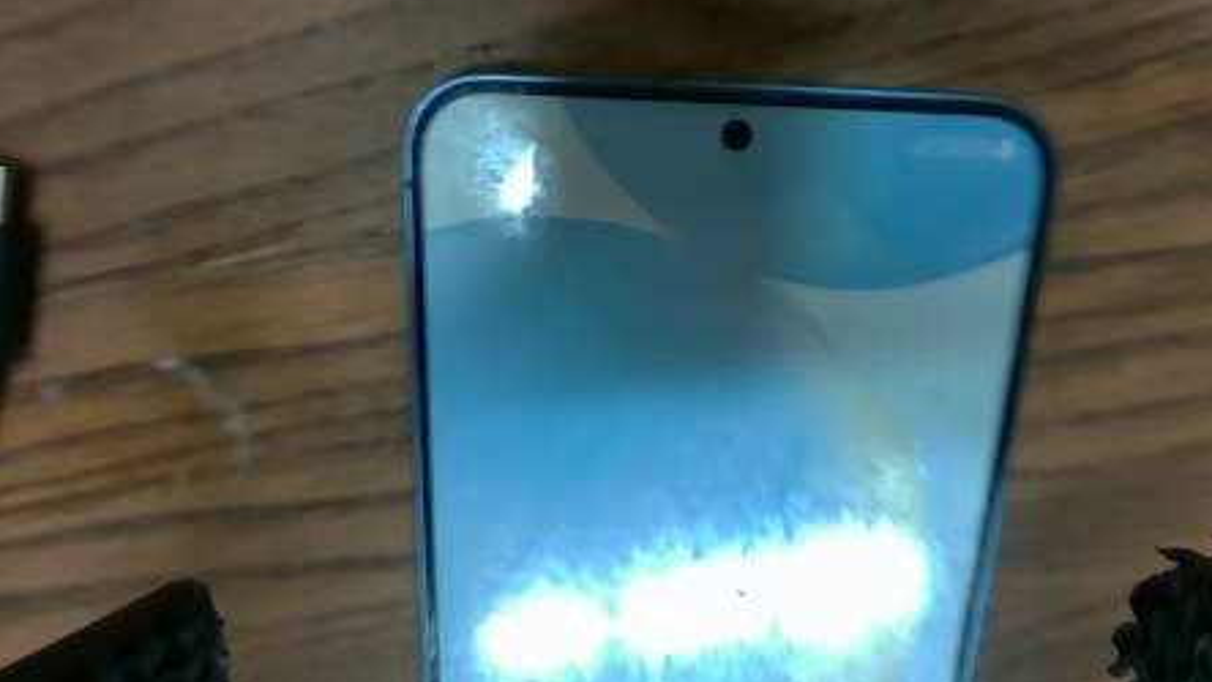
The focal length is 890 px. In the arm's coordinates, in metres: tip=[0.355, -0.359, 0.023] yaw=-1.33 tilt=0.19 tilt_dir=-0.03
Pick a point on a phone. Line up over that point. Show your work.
Phone: at (722, 454)
Going straight down, the gripper lands at: (638, 530)
Gap right in the picture ≈ 0.011 m
Gap up in the picture ≈ 0.011 m
Picture right, in the arm's axes = (cos(yaw), sin(yaw)) = (cos(-1.33), sin(-1.33)) = (0.238, -0.971)
Picture up, in the arm's axes = (-sin(yaw), cos(yaw)) = (0.971, 0.238)
Move = gap right * picture right + gap up * picture up = 0.011 * (0.238, -0.971) + 0.011 * (0.971, 0.238) = (0.013, -0.008) m
Goal = tip + move = (0.355, -0.359) + (0.013, -0.008) = (0.368, -0.367) m
Distance to move = sqrt(0.013^2 + (-0.008)^2) = 0.015 m
Already lined up (within 0.02 m)? 0.015 < 0.02, so yes
